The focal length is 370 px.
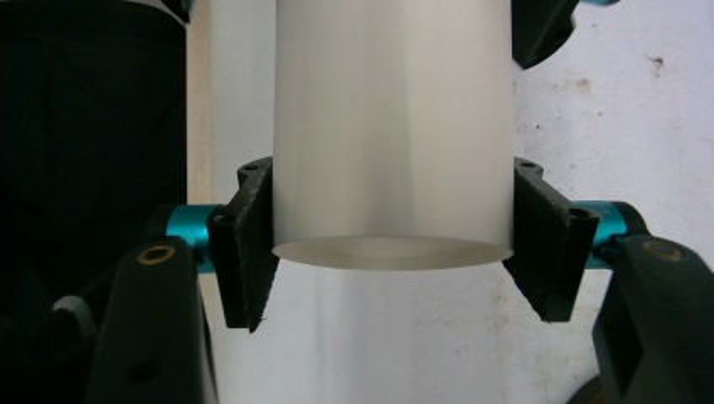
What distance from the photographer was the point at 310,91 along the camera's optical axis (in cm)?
6.8

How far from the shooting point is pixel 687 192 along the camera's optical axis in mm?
206

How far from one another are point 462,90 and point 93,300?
0.240 feet

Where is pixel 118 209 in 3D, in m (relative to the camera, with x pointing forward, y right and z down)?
(0.338, -0.221, 0.008)

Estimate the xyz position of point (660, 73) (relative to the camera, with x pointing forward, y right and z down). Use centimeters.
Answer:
(21.6, 18.1, -7.6)

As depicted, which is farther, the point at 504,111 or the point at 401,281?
the point at 401,281

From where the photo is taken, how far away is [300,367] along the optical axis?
180mm

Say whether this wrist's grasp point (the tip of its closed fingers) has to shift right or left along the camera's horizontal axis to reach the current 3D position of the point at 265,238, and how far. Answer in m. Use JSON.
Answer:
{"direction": "left", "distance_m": 0.030}

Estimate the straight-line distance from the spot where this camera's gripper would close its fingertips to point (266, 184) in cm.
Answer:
4.2

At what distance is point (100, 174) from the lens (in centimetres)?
32.7

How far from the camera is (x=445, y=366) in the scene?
7.25 inches

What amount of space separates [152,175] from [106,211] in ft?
0.17

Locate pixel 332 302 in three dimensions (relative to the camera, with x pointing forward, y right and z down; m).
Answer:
(0.185, -0.012, 0.051)

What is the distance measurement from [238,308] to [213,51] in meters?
0.17

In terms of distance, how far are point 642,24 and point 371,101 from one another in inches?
9.77

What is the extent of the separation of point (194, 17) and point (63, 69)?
0.21m

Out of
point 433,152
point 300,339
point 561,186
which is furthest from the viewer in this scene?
point 561,186

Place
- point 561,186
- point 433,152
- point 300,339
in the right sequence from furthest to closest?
point 561,186 > point 300,339 > point 433,152

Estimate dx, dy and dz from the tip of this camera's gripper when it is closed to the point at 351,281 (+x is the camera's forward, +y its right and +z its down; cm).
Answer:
(7.5, -1.2, 3.5)

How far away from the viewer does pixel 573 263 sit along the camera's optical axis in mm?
71

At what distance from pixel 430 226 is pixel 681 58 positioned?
0.26m

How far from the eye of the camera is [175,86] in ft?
1.12

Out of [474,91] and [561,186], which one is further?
[561,186]

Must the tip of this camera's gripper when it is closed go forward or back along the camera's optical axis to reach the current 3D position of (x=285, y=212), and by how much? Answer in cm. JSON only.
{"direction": "back", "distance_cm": 4.0}

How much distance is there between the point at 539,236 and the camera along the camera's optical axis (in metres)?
0.08

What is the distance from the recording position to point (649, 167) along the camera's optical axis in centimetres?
20.7

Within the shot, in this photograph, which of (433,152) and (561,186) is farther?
(561,186)
